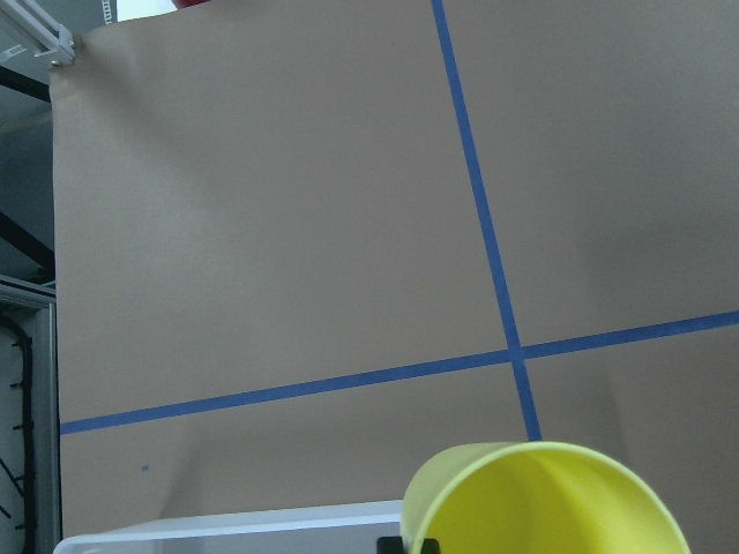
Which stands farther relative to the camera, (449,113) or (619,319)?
(449,113)

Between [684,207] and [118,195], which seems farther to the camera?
[118,195]

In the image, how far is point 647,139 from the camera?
1.442 feet

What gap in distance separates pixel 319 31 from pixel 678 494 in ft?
1.621

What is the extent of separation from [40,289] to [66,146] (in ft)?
3.037

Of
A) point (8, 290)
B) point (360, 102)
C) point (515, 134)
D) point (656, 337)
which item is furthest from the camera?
point (8, 290)

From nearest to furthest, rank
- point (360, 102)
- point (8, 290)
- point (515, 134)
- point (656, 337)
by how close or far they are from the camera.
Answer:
1. point (656, 337)
2. point (515, 134)
3. point (360, 102)
4. point (8, 290)

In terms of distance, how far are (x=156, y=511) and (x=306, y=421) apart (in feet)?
0.479

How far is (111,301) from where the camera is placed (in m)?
0.492

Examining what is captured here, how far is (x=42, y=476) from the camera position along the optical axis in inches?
48.62

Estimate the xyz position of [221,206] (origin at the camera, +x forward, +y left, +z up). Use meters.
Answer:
(0.495, 0.137, 0.068)

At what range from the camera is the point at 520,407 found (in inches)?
16.18

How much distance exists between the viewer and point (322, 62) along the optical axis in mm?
509

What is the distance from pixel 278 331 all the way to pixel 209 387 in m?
0.076

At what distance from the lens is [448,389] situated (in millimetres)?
423

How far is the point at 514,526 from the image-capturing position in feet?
0.779

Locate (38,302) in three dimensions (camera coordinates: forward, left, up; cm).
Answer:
(129.7, 80.2, -5.5)

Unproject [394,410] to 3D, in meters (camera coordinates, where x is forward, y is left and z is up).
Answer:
(0.427, -0.019, -0.103)

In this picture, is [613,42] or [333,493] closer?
[333,493]

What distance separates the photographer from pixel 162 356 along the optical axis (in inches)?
18.56

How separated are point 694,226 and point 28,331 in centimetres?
142.9

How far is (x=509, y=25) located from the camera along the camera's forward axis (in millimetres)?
484

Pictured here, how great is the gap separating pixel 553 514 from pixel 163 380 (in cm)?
35.2
